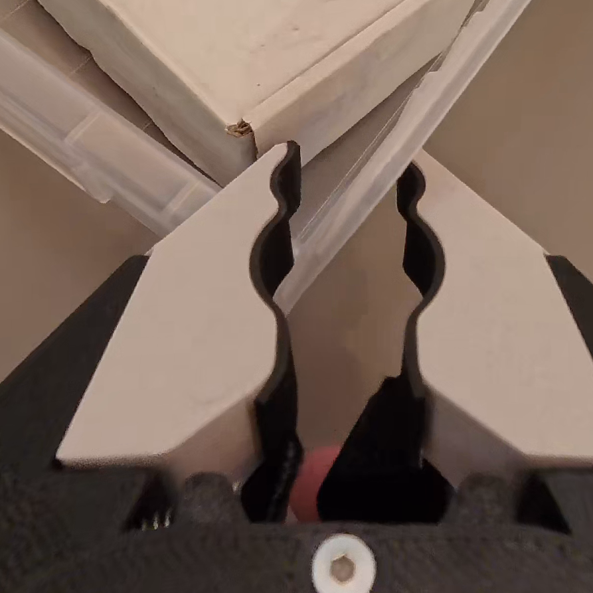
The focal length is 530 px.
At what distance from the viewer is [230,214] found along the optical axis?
0.104 meters

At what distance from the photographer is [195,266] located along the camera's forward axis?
0.093 m

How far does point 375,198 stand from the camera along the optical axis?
11.9 cm

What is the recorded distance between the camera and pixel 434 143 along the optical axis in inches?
7.69

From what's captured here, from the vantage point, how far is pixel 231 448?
7.4 centimetres

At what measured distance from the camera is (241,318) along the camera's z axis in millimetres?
84

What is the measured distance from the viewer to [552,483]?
0.208 feet

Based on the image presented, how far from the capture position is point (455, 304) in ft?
0.273
